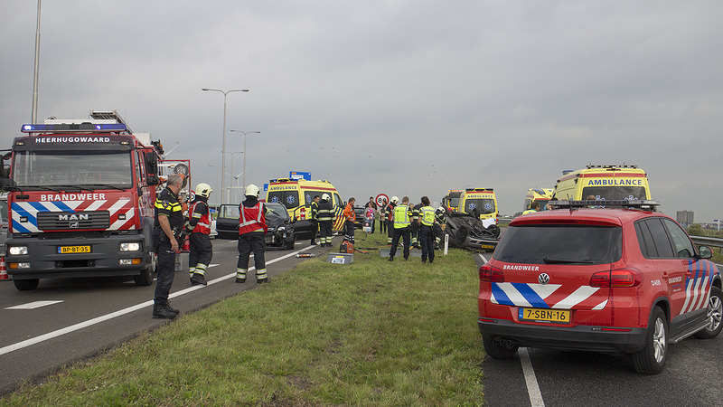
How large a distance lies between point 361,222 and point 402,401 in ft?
110

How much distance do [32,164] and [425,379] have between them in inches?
319

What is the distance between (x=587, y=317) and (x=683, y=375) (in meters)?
1.26

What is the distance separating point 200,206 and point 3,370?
542 centimetres

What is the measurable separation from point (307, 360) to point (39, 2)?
19.4 m

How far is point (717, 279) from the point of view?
7.16 metres

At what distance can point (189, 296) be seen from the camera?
31.4 ft

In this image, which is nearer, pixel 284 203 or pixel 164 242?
pixel 164 242

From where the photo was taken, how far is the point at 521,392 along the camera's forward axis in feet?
16.2

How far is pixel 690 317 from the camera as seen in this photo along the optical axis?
6.22m

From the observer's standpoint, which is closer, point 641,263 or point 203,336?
point 641,263

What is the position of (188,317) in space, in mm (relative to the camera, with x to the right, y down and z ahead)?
(-2178, 1439, 7207)

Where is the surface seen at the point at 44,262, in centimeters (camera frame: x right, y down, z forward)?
(-525, 98, 948)

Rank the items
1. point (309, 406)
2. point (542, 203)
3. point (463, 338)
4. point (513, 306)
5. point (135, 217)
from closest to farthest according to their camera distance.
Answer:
point (309, 406) → point (513, 306) → point (463, 338) → point (135, 217) → point (542, 203)

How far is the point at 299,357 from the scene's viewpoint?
573 cm

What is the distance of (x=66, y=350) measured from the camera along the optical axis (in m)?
5.86

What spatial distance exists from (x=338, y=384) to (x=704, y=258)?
4.63 meters

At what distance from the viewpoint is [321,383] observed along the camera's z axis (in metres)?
5.08

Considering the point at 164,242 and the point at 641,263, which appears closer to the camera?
the point at 641,263

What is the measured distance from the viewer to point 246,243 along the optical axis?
11.0 meters

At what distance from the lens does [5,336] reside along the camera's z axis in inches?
256

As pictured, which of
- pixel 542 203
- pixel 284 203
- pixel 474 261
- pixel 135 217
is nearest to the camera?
pixel 135 217

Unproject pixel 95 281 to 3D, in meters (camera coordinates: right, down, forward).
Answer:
(-5.41, 1.59, 11.64)
